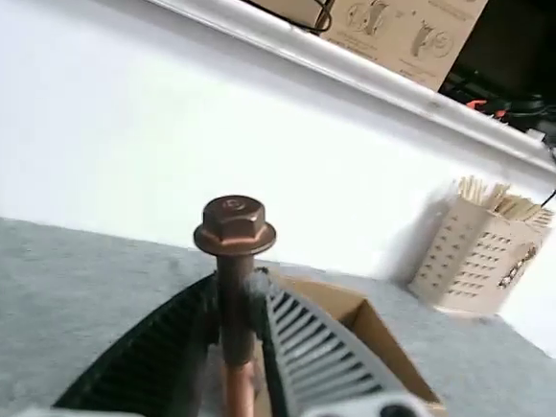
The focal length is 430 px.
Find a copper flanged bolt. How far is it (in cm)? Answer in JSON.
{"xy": [235, 232], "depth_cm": 10.8}
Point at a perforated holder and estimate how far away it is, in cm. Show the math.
Position in the image: (480, 253)
Edge pixels: (451, 311), (501, 215)
Apparent span = √((501 − 451)² + (311 − 215)²) = 108 px
Physical span ≈ 15.7 cm
Distance = focal length × physical span / apparent span = 430 × 15.7 / 108 = 62.5 cm
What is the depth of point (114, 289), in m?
0.40
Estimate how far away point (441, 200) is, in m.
0.66
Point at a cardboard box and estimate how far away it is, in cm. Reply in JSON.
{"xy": [294, 5], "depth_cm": 46.0}
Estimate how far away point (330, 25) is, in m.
0.49
